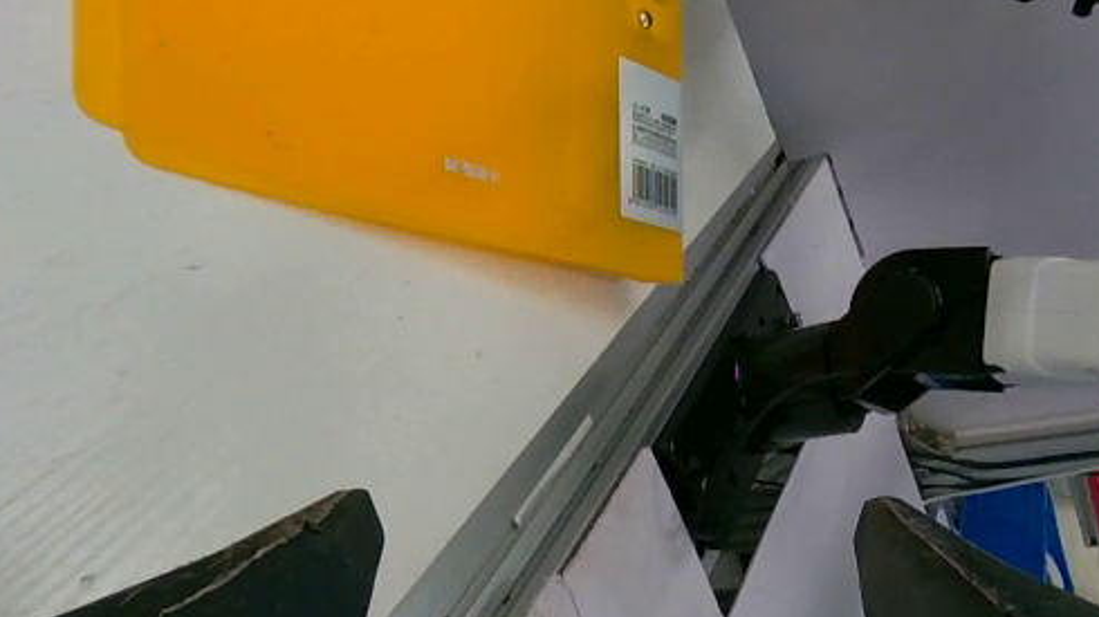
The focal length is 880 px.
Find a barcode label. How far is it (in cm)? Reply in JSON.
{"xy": [651, 137], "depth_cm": 41.9}
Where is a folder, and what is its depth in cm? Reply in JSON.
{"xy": [373, 50], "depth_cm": 30.2}
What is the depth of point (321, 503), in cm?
13.5
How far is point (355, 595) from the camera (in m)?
0.141
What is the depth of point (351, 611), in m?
0.138
